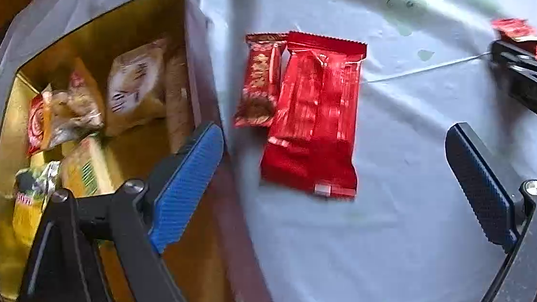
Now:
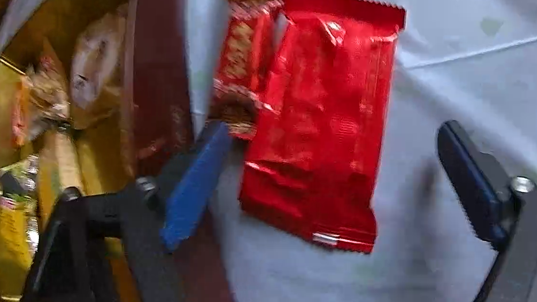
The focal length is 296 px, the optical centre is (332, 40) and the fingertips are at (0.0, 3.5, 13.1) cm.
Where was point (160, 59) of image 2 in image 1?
[197, 79]
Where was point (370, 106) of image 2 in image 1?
[347, 101]
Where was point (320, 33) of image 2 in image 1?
[312, 59]
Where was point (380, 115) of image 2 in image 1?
[354, 107]
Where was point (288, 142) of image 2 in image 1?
[296, 125]
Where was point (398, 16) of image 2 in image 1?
[362, 48]
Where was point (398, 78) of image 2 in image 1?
[363, 88]
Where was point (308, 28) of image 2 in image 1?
[305, 56]
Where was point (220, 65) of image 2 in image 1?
[246, 80]
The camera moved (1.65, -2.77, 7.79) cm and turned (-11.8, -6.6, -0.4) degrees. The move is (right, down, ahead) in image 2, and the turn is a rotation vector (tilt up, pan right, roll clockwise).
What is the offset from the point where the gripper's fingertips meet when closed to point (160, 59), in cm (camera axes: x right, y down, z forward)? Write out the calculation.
Match in image 1: (197, 79)
Lens distortion: too large to triangulate
Depth by eye ≈ 13.3 cm
Right of the camera ≈ -8.8 cm
Down from the camera ≈ 1.0 cm
Offset = (right, down, depth) - fingertips = (-8.8, 1.0, 13.3) - (0.0, 3.5, 13.1) = (-8.8, -2.5, 0.2) cm
Would the fingertips close on that exact spot? no
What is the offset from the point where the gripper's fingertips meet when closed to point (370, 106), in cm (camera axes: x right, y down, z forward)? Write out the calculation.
Match in image 1: (347, 101)
Lens distortion: small
Corrected for the turn = (347, 101) rotated by (11.8, 6.6, 0.4) degrees = (381, 40)
Parallax in y = 40 - 106 = -66 px
Pixels from centre = 40 - 40 = 0 px
Depth = (focal length × move down - pixels from centre × move ahead) / parallax = (296 × (-2.77) - 0 × 7.79) / (-66) = (-819.92 - 0) / (-66) = -819.92 / (-66) = 12.4 cm
Right of the camera = (x - centre x) × depth / focal length = (370 - 332) × 12.4 / 296 = 1.6 cm
Down from the camera = (y - centre y) × depth / focal length = (106 - 40) × 12.4 / 296 = 2.8 cm
Offset = (right, down, depth) - fingertips = (1.6, 2.8, 12.4) - (0.0, 3.5, 13.1) = (1.6, -0.7, -0.7) cm
Would the fingertips close on that exact spot? yes
